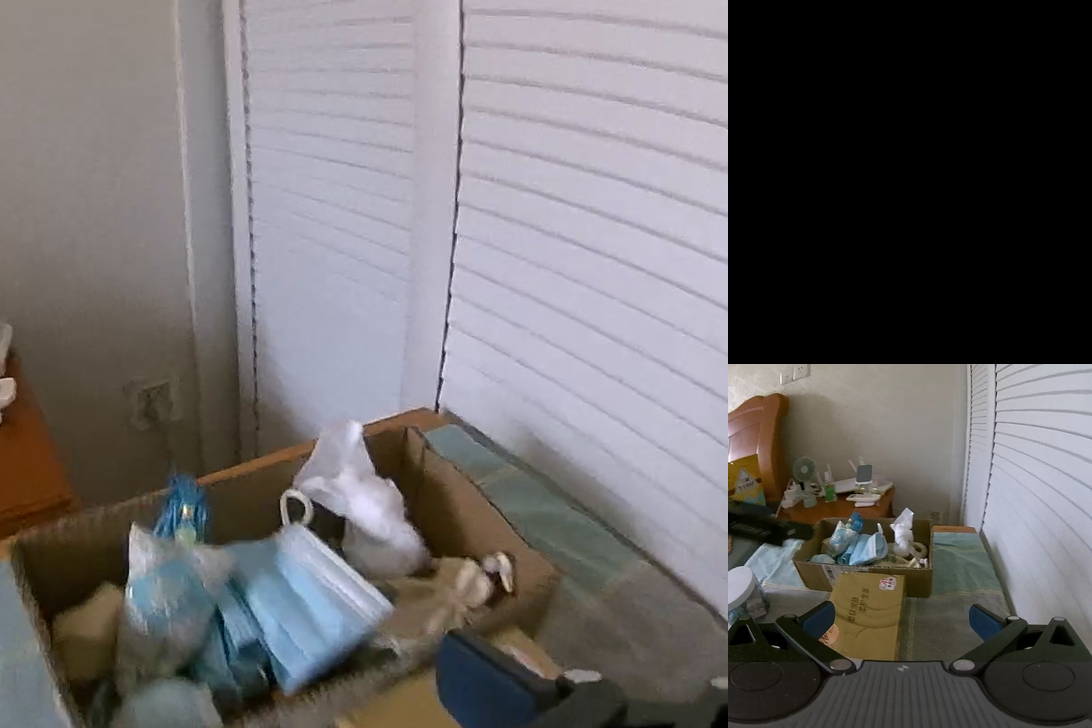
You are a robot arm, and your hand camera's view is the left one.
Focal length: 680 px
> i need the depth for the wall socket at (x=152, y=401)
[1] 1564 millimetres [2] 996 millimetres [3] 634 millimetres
[2] 996 millimetres
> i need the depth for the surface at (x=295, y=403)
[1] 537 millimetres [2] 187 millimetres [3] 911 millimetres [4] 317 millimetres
[3] 911 millimetres
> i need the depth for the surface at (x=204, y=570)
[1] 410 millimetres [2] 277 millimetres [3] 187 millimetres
[2] 277 millimetres
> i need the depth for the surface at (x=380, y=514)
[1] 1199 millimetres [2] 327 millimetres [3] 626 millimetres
[2] 327 millimetres
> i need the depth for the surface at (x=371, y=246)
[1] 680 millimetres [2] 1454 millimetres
[1] 680 millimetres
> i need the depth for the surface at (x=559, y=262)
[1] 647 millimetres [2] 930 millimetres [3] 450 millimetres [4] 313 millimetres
[3] 450 millimetres
